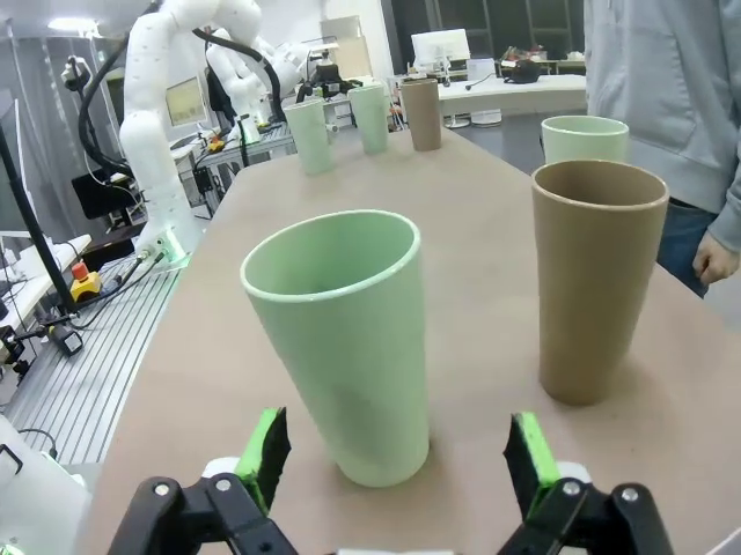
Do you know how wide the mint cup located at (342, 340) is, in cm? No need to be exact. It's about 7 centimetres across.
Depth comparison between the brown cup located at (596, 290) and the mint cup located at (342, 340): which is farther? The brown cup is further away.
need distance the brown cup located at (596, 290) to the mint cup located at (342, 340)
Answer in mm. Approximately 149 millimetres.
